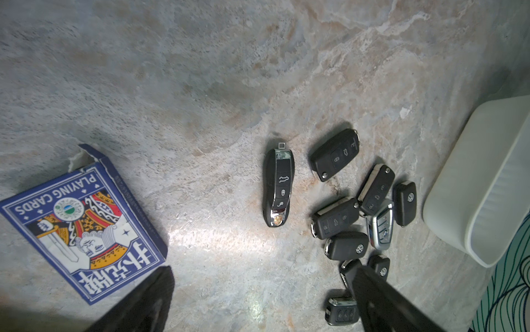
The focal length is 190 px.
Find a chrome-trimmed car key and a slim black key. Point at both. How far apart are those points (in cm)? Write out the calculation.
Chrome-trimmed car key: at (280, 158), depth: about 17.7 cm
Slim black key: at (337, 151), depth: about 20.0 cm
Offset across the image: about 6.4 cm
Depth offset = 20.0 - 17.7 = 2.3 cm
Straight-line distance = sqrt(offset across the image^2 + depth offset^2) = sqrt(6.4^2 + 2.3^2) = 6.8 cm
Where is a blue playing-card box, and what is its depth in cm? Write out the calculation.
Pixel: (80, 217)
Edge pixels: (51, 180), (125, 284)
Span in the image = sqrt((125 - 51)^2 + (284 - 180)^2) = 128 px
True span: about 8.6 cm
Distance from the camera = focal length * true span / span in the image = 190 * 8.6 / 128 = 12.8 cm
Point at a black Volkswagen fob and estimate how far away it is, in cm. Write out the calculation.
Pixel: (376, 188)
Edge pixels: (361, 215), (387, 166)
Span in the image = sqrt((387 - 361)^2 + (215 - 166)^2) = 55 px
True span: about 6.8 cm
Distance from the camera = focal length * true span / span in the image = 190 * 6.8 / 55 = 23.5 cm
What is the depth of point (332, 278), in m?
0.26
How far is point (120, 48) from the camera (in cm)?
13.2
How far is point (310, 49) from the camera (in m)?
0.18
